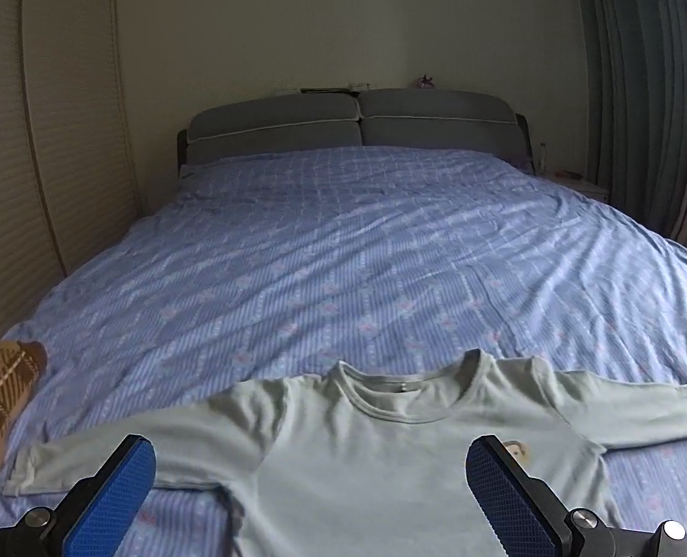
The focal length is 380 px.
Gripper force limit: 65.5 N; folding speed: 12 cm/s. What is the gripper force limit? The gripper force limit is 65.5 N.
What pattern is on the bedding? It has fine stripes with small floral motifs.
Is the bed near (368, 247) more remote from the camera than the spot at pixel (412, 153)? Return a boolean. false
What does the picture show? A pale long-sleeved top is spread out on a bed in a dim bedroom, with two gripper fingers in the foreground.
From where the camera sits, does the spot at pixel (178, 41) lie nearer than the spot at pixel (68, 250)? Return a boolean. false
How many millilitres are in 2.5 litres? There are 2,500 millilitres in 2.5 litres.
Please report the distance between the lens and the pale green long-sleeved shirt near (368, 517). Roughly is fine. Reply in plain English. Roughly 25 cm from the viewpoint.
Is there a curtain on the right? Yes, a dark one.
